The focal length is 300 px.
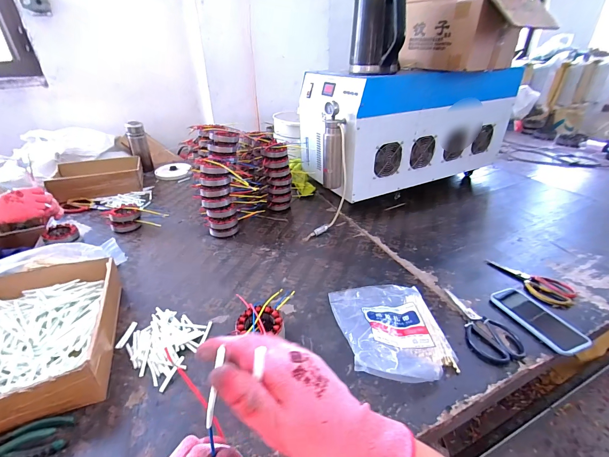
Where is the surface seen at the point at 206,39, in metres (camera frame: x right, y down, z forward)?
(-0.446, -0.862, 1.384)

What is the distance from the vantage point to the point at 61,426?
0.46 metres

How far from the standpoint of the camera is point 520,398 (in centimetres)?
101.8

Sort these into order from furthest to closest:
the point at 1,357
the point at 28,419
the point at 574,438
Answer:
the point at 574,438 → the point at 1,357 → the point at 28,419

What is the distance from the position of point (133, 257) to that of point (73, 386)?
1.407ft

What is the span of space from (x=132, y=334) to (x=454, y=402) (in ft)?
1.97

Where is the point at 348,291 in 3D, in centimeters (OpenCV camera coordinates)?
(10.2, 14.7, 71.2)

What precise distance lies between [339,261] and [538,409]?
0.72 metres

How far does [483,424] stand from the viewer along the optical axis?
0.96 meters

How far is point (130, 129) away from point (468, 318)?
4.598ft

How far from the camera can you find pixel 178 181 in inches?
50.91

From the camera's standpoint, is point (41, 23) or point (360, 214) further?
point (41, 23)

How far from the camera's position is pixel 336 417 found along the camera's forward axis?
216mm

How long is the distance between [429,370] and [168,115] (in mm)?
1897

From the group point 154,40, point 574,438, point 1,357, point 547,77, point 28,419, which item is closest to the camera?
point 28,419

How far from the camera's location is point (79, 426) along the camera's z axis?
461 millimetres

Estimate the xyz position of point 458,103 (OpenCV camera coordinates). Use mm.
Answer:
(519, -420, 1024)

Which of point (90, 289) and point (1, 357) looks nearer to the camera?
point (1, 357)

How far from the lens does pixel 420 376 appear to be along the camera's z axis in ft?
1.68

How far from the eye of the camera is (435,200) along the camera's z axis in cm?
116.6

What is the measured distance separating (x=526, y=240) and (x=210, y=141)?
985mm

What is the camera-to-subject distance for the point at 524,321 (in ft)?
2.04

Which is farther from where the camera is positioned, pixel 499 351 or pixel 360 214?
pixel 360 214
